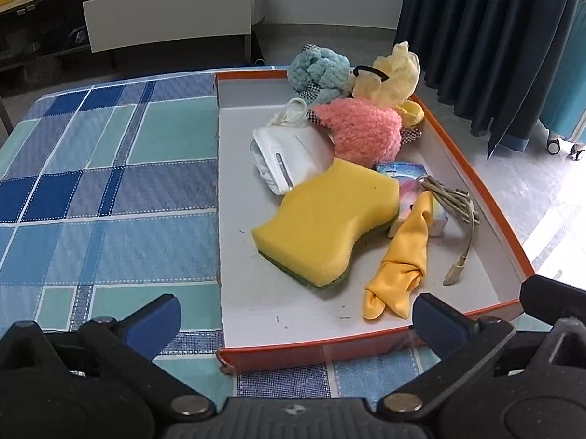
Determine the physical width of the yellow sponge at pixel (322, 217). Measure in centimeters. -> around 5.7 centimeters
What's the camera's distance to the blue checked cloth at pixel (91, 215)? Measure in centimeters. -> around 27.4 centimeters
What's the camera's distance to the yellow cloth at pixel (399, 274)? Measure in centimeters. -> around 22.7 centimeters
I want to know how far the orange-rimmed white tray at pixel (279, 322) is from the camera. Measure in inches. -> around 8.7 inches
